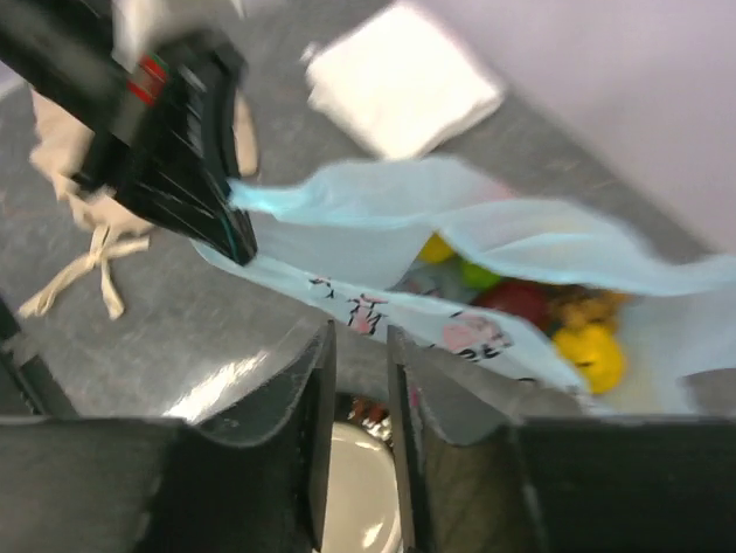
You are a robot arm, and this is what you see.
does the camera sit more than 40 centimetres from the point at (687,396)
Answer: Yes
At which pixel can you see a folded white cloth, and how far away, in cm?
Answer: (404,76), 60.4 centimetres
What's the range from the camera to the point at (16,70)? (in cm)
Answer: 21.9
